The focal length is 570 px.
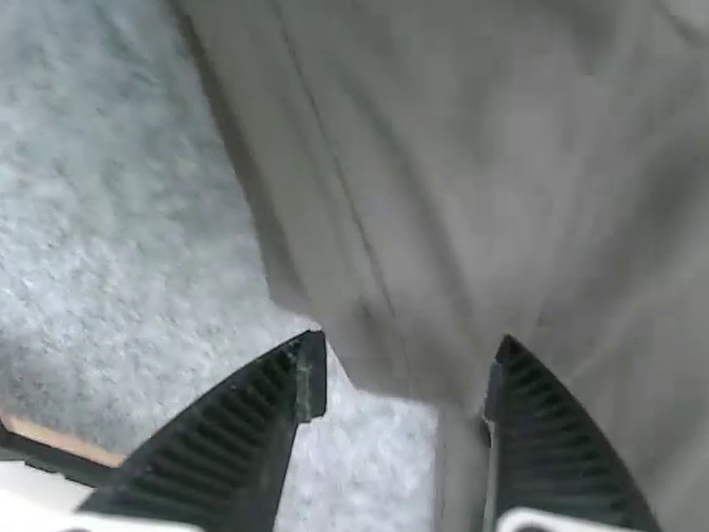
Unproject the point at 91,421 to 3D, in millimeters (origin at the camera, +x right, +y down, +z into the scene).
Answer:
(-91, 54, 199)

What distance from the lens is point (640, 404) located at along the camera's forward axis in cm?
17.5

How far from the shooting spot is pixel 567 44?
134mm

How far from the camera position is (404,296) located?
0.160 metres

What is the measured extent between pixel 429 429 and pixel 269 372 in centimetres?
9.5

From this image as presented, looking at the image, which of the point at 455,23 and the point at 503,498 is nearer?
the point at 503,498

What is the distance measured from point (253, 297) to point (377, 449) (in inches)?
2.85

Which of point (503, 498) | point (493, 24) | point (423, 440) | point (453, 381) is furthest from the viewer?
point (423, 440)

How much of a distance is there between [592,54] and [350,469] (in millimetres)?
153

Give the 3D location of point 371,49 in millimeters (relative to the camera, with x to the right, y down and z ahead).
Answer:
(4, -52, 136)

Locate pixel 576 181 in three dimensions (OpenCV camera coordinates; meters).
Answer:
(0.060, -0.023, 0.151)

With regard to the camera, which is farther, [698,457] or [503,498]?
[698,457]

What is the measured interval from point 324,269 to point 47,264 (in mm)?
82

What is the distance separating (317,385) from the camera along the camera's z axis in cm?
12.6

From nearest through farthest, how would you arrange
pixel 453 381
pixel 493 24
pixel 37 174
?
pixel 493 24 → pixel 37 174 → pixel 453 381

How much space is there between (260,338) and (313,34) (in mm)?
92

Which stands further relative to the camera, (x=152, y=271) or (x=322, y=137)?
(x=152, y=271)

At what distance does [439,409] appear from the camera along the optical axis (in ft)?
0.620

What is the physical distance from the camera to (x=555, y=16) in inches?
5.16

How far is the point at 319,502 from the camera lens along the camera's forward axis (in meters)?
0.212

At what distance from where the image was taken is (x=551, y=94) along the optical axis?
5.50 inches

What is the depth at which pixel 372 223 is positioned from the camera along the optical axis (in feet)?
0.495

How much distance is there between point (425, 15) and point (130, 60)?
7.3cm
